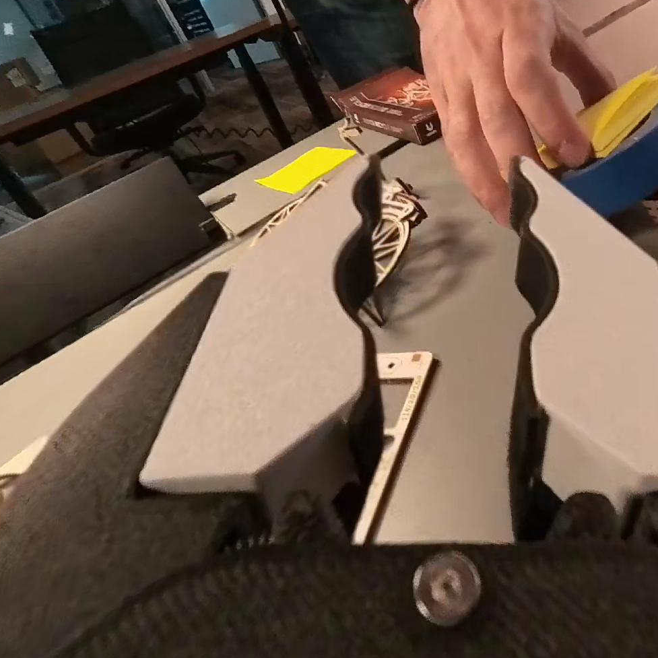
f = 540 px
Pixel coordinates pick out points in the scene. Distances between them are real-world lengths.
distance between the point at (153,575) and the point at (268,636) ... 1.6 cm.
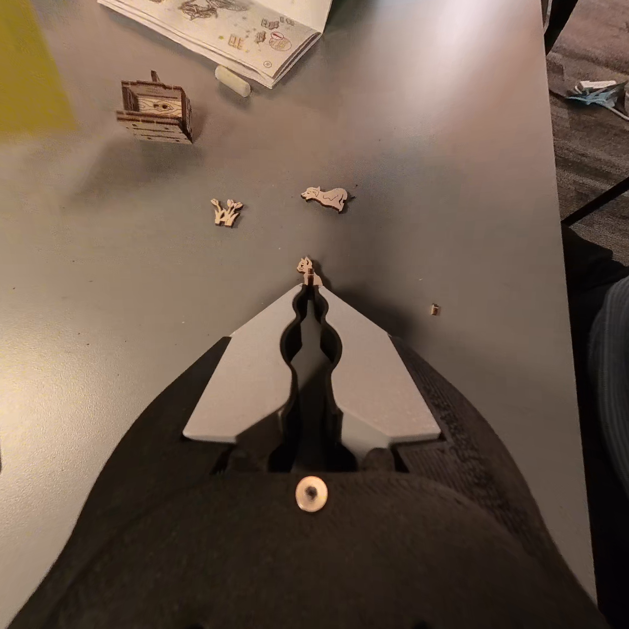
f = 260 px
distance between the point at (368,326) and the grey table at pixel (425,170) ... 16.5 cm.
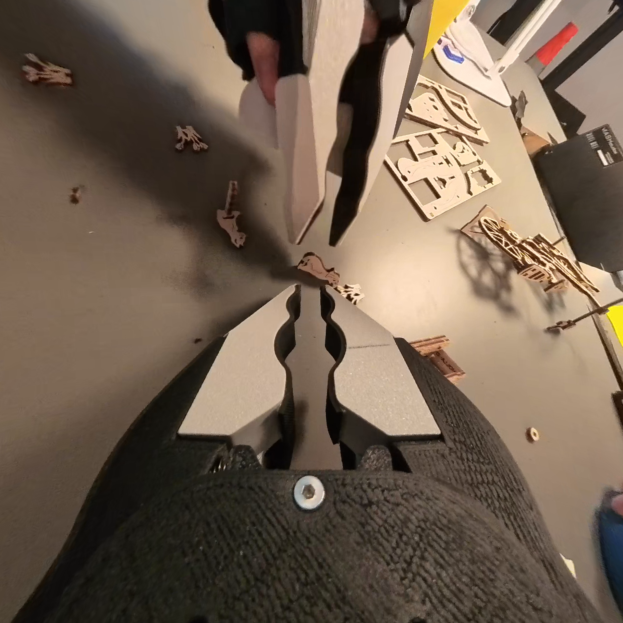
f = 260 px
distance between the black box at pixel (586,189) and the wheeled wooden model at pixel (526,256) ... 35.5 cm.
